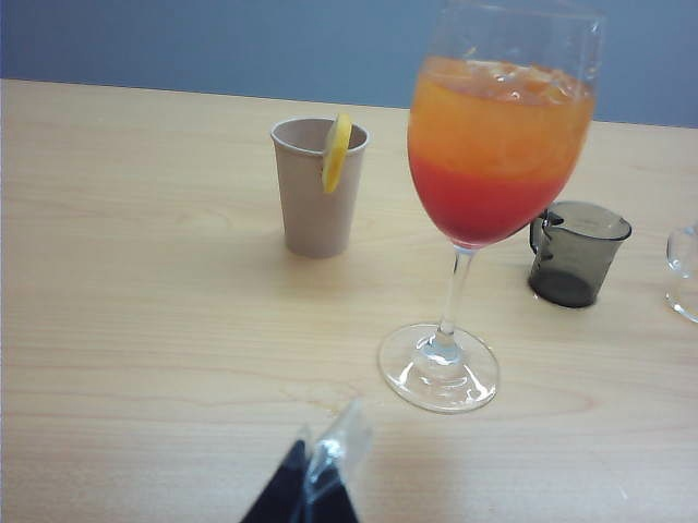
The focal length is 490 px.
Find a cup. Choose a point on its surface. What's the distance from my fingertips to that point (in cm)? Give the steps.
Where the fingertips would meet: pixel (309, 461), depth ~ 9.5 cm
Cup: pixel (316, 191), depth ~ 35.1 cm
Forward = object depth - fingertip depth = 35.1 - 9.5 = 25.6 cm
Right of the fingertips ~ -2.0 cm
Down from the fingertips ~ -8.9 cm
Distance = sqrt(forward**2 + right**2 + down**2) = sqrt(25.6**2 + (-2.0)**2 + (-8.9)**2) = 27.2 cm
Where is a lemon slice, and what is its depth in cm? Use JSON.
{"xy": [337, 151], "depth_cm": 30.9}
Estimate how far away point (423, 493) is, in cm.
23.3
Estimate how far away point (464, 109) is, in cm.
20.7
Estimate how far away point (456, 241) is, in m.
0.25
